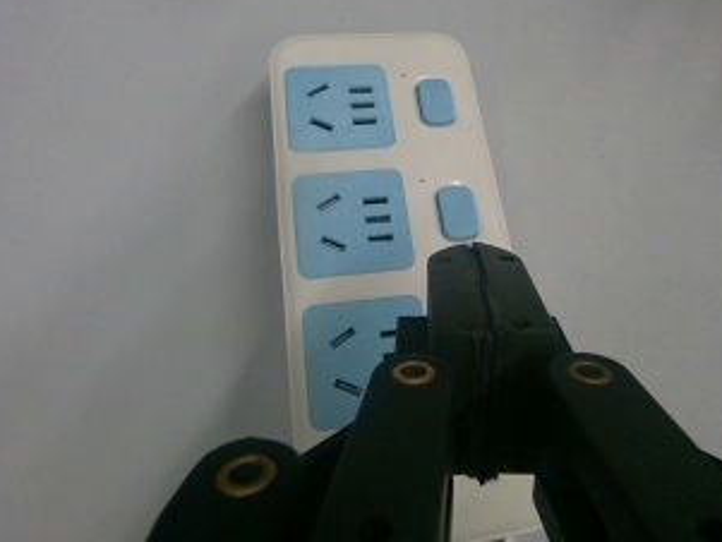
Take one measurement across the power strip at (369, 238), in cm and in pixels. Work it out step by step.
Physical size ≈ 7.0 cm
Edges: (282, 244), (505, 229)
Size in pixels = √((505 - 282)² + (244 - 229)²) = 224 px
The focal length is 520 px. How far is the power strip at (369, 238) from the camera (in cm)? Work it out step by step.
Distance from the camera = focal length · physical size / size in pixels = 520 · 7.0 / 224 = 16.2 cm
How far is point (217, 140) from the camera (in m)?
0.197
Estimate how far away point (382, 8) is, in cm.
23.1
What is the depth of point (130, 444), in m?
0.158
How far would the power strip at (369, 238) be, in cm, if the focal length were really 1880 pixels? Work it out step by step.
Distance from the camera = focal length · physical size / size in pixels = 1880 · 7.0 / 224 = 58.8 cm
